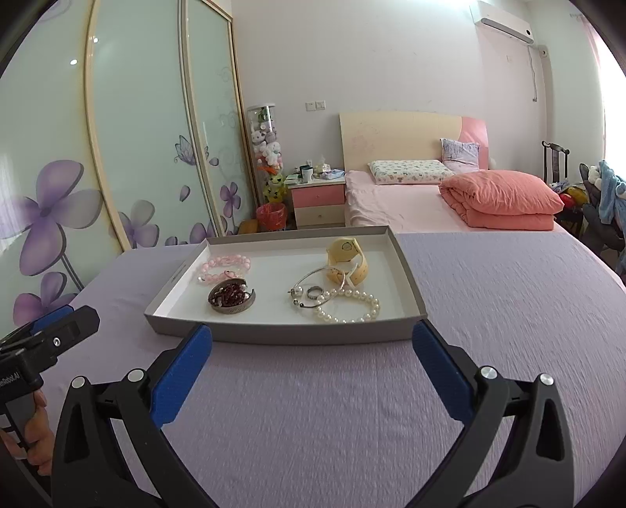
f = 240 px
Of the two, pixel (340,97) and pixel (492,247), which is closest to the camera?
pixel (492,247)
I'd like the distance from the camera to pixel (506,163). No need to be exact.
184 cm
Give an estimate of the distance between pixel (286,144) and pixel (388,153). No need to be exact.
93 cm
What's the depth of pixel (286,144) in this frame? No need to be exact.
207 cm
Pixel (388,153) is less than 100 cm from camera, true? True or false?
false
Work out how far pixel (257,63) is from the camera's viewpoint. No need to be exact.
168 cm
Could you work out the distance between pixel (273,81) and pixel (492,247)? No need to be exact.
222 cm
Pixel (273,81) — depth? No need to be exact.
177 cm
